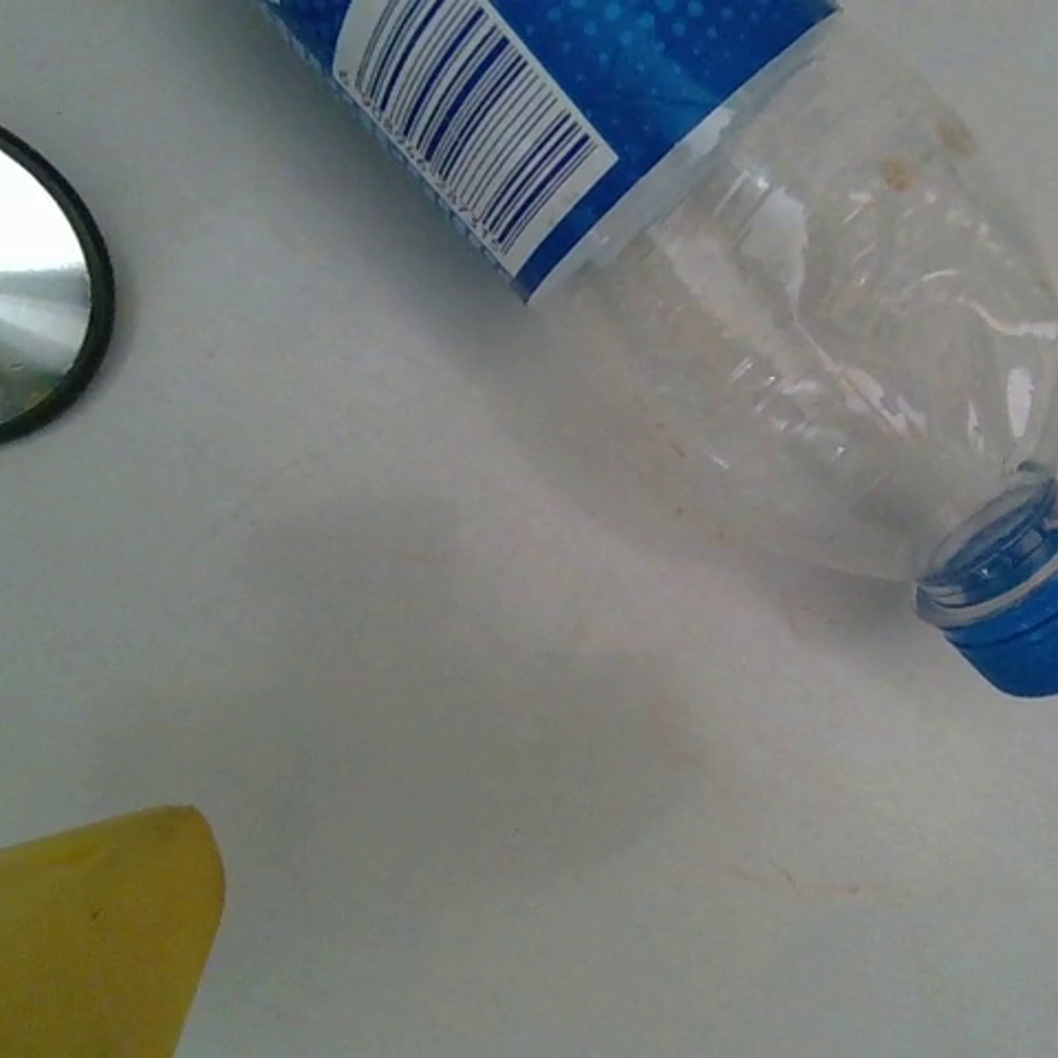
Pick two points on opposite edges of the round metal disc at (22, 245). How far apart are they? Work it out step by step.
Real size: about 3.9 cm
Endpoints: (22, 142), (22, 435)
Size in the image = 435 - 142 = 293 px
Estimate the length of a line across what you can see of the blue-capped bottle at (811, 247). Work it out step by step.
Real size: about 7.5 cm
Endpoints: (553, 424), (972, 138)
Size in the image = sqrt((972 - 553)^2 + (424 - 138)^2) = 507 px
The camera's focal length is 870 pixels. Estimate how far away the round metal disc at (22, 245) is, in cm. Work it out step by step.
Distance = focal length * real size / size in the image = 870 * 3.9 / 293 = 11.6 cm
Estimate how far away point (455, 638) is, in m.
0.140
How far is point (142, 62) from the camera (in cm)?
12.9
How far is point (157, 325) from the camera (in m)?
0.128
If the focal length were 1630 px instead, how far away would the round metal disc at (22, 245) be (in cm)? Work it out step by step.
Distance = focal length * real size / size in the image = 1630 * 3.9 / 293 = 21.7 cm
